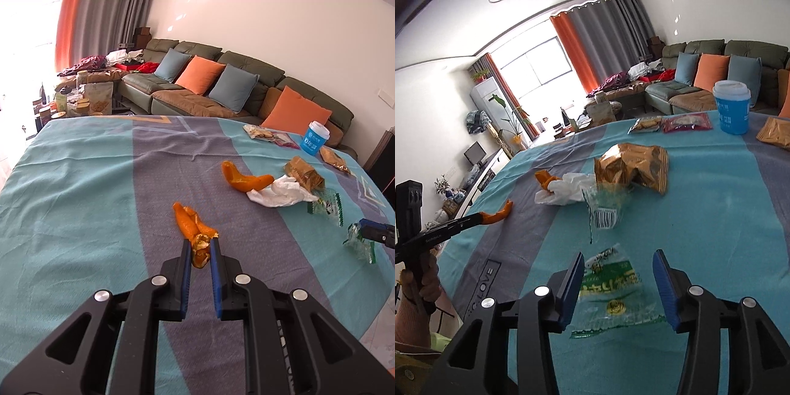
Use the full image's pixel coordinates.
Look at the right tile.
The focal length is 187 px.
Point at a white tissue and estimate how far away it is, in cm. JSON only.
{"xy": [567, 190], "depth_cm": 21.8}
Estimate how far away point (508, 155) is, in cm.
279.6
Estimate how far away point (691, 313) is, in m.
0.064
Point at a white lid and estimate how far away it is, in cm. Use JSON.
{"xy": [731, 89], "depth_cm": 18.1}
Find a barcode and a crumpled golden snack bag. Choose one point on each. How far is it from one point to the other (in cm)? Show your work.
Barcode: pixel (604, 212), depth ~ 17.3 cm
Crumpled golden snack bag: pixel (634, 168), depth ~ 19.6 cm
Difference across the image ~ 5.5 cm
Depth difference = 19.6 - 17.3 = 2.3 cm
Straight-line distance = sqrt(difference across the image**2 + depth difference**2) = sqrt(5.5**2 + 2.3**2) = 6.0 cm
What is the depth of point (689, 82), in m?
1.567
